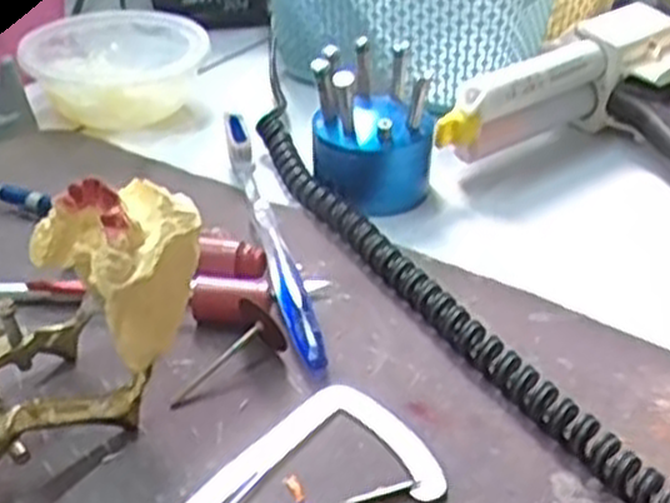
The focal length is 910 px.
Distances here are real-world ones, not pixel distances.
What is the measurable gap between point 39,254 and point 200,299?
67mm

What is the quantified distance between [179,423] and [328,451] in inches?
2.12

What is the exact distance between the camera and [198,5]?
2.083 feet

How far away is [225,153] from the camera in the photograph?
1.539 ft

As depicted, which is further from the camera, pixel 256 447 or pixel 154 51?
pixel 154 51

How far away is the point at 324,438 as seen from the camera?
312mm

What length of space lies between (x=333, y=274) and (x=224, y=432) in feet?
0.332

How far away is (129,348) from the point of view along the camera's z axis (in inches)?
11.96

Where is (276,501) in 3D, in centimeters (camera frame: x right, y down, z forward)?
(-1.8, 7.9, 28.9)

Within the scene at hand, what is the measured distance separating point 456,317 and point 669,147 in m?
0.180

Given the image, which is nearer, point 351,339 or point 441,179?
point 351,339

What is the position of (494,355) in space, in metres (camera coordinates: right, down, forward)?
(0.059, 0.039, 0.337)

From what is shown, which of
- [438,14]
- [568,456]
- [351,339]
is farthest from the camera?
[438,14]

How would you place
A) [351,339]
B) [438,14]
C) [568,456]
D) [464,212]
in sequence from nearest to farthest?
[568,456], [351,339], [464,212], [438,14]

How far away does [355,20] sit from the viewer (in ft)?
1.688

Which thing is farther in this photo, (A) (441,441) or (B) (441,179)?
(B) (441,179)

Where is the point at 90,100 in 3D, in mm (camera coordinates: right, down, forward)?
(-133, -82, 499)

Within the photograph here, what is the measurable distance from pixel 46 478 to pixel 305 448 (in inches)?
3.33

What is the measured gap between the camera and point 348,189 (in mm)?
437

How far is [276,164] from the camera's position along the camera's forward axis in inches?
18.44

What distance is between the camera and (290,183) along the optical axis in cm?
44.9

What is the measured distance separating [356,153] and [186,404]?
6.02 inches

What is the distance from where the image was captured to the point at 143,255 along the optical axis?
0.287 metres
